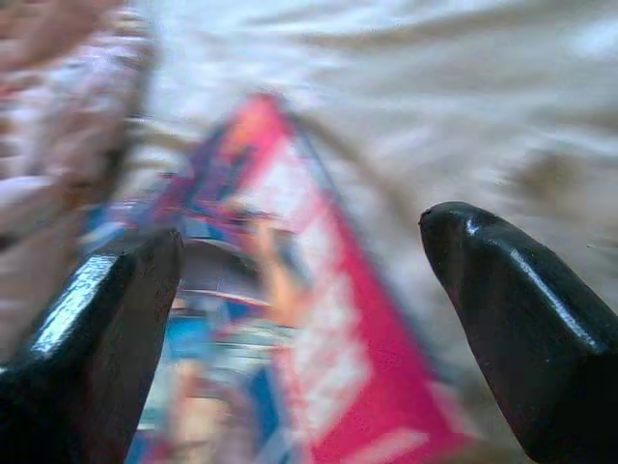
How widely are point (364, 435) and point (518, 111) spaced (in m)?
0.131

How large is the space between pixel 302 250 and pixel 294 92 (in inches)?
4.40

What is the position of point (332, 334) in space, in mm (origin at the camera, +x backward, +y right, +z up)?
(-144, 9, -40)

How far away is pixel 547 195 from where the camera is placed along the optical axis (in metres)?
0.128

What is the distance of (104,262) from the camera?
0.068 meters

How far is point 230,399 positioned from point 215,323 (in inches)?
1.28

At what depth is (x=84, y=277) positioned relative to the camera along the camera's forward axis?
6.5 centimetres

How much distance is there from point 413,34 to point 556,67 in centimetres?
7.9

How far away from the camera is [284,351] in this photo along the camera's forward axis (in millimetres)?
149

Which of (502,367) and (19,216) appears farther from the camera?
(19,216)

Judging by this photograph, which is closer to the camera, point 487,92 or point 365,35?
point 487,92

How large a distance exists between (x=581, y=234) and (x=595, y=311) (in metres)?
0.076

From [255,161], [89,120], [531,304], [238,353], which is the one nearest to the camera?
[531,304]

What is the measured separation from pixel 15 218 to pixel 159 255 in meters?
0.237

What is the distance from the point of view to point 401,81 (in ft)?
0.627

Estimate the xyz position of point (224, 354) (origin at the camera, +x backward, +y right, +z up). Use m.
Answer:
(-0.160, -0.035, -0.053)

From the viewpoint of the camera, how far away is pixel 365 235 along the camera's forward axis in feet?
0.515

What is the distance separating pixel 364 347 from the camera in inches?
5.36

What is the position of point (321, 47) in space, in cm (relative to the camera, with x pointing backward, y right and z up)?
(-24.3, 0.8, 11.3)

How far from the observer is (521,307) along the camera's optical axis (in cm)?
6.6

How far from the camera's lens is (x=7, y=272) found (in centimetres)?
24.5

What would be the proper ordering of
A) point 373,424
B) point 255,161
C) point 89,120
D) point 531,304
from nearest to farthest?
point 531,304 < point 373,424 < point 255,161 < point 89,120

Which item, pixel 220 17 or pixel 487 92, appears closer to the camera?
pixel 487 92
